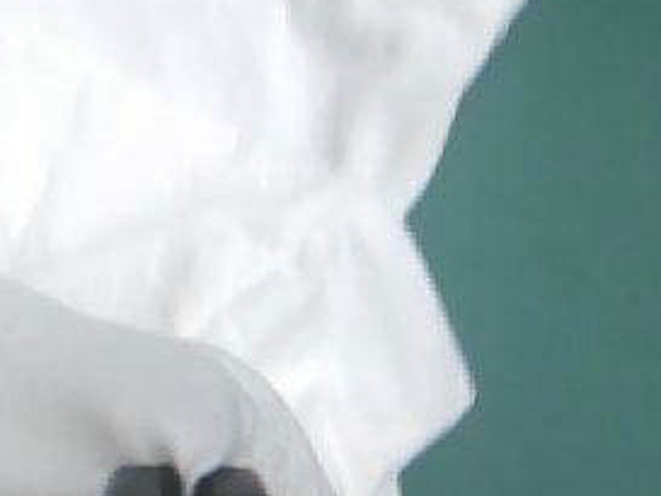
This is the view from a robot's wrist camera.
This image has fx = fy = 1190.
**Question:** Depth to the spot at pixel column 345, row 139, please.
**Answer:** 29.9 centimetres

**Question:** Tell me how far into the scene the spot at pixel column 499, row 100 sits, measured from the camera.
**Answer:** 31.5 centimetres

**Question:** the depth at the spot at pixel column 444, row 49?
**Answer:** 30.8 centimetres

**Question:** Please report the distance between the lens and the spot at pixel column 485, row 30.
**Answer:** 31.2 centimetres

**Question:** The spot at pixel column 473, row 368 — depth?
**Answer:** 30.1 centimetres

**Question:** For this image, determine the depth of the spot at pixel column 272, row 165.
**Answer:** 29.0 centimetres

